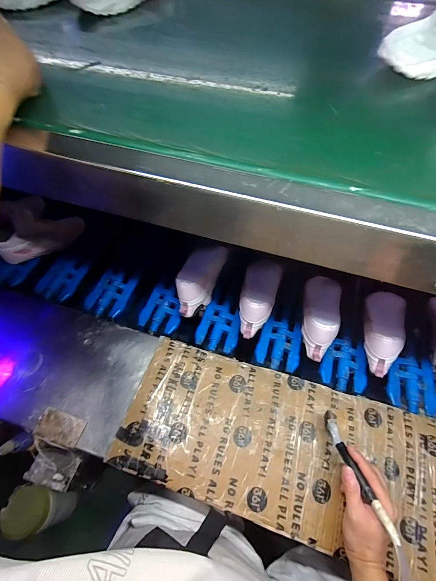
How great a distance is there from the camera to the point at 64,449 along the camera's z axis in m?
0.528

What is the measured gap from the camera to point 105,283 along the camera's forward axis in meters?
0.744

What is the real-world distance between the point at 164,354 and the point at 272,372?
0.219 meters

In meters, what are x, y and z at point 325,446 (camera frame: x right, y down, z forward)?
(0.188, 0.272, 0.514)

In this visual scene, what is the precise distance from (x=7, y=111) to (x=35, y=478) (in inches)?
23.41

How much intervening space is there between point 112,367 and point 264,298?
13.25 inches

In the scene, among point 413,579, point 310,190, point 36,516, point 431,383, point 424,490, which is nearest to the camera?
point 310,190

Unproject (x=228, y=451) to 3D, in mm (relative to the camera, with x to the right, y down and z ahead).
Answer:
(19, 279, 510)

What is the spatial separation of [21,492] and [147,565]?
46.0 centimetres

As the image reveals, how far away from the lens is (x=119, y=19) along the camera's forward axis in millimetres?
560

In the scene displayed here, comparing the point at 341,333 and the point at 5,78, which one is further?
the point at 341,333

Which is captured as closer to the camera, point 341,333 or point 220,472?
point 220,472

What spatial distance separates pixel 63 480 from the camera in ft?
1.754

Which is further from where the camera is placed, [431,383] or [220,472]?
[431,383]

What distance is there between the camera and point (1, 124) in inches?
12.54

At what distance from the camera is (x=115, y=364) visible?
1.951 feet

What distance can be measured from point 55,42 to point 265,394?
28.15 inches

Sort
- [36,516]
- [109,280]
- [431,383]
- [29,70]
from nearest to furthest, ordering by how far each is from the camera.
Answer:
[29,70] < [36,516] < [431,383] < [109,280]

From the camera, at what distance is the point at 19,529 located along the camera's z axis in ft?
1.662

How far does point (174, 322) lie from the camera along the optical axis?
69.2 cm

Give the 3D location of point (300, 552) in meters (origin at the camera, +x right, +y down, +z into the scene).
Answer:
(0.124, 0.395, 0.443)

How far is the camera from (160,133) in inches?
13.98

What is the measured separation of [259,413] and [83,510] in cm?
43.8
